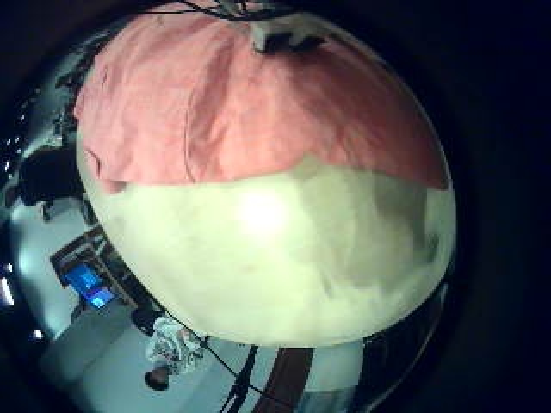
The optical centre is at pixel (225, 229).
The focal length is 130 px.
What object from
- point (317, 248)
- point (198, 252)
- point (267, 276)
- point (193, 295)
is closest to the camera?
point (317, 248)

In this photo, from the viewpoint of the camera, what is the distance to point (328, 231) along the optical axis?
0.060m

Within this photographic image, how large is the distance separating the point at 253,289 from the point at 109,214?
30.3 cm

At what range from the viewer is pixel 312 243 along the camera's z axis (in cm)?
6.7

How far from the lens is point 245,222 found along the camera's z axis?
82 millimetres

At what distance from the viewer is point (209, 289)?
0.480ft

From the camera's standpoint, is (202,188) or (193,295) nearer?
(202,188)

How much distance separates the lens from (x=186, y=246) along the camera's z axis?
0.124 metres

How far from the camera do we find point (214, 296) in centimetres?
14.9

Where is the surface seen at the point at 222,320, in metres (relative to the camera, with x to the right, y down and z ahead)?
(-0.004, 0.150, 0.182)

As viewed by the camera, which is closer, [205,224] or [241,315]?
[205,224]

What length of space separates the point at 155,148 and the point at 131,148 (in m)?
0.033

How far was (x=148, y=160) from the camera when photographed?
7.8 centimetres

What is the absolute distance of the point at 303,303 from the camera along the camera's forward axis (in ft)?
0.299

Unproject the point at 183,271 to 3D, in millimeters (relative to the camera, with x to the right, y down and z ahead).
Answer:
(-52, 53, 153)

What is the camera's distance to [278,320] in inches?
4.68

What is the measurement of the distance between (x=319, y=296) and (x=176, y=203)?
0.140 m

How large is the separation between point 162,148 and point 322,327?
218mm

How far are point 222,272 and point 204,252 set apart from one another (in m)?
0.026

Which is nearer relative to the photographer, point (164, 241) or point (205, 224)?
point (205, 224)

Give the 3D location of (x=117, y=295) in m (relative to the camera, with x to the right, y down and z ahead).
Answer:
(-1.618, 1.002, 1.439)

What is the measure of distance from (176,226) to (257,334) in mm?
197

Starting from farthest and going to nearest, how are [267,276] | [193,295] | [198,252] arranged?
[193,295] → [198,252] → [267,276]
